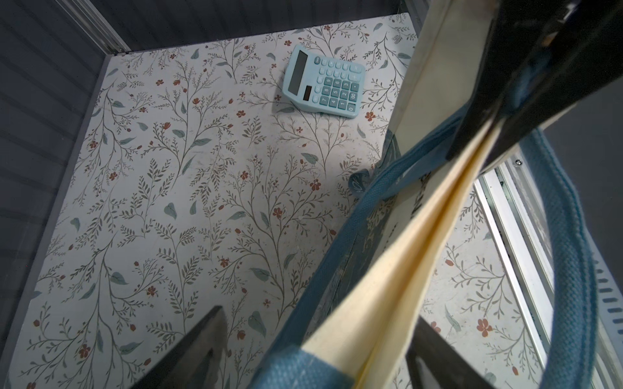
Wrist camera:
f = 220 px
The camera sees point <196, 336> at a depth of 0.075 m.
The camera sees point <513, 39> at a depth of 0.075 m.
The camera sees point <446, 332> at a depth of 0.283 m.
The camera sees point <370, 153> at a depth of 0.380 m.
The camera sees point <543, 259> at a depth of 0.304 m.
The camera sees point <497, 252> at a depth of 0.311 m.
